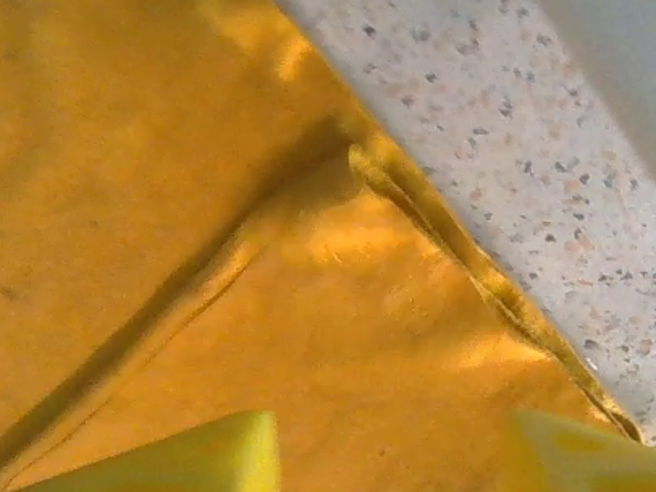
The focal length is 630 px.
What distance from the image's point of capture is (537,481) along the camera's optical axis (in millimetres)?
74

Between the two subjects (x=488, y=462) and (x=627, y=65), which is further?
(x=488, y=462)

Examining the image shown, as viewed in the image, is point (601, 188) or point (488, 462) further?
point (488, 462)

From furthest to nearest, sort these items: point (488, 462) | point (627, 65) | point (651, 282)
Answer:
point (488, 462) > point (651, 282) > point (627, 65)

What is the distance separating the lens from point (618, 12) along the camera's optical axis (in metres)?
0.127

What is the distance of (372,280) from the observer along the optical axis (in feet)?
0.514

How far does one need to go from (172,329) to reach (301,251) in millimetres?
42

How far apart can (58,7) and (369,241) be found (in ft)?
0.287

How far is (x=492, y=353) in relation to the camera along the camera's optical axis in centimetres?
16.0

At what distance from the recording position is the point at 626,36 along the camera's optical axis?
0.129 metres

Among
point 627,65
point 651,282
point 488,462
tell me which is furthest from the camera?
point 488,462

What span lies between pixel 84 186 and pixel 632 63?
0.131 metres

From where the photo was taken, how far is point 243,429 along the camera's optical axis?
8.6 centimetres

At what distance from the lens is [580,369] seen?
0.163m

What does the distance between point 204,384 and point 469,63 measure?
109 mm

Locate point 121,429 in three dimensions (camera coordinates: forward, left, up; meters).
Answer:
(0.187, 0.058, -0.052)

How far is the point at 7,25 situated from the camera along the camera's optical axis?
0.144m

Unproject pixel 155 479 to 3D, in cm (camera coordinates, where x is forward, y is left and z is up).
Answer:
(7.4, 1.9, -2.6)

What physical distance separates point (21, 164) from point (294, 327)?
0.255 ft

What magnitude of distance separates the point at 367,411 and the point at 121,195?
0.280 ft

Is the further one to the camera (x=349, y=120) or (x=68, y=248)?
(x=68, y=248)

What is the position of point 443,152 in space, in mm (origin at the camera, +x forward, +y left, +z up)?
(145, -27, 22)

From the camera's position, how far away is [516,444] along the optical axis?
0.083 meters
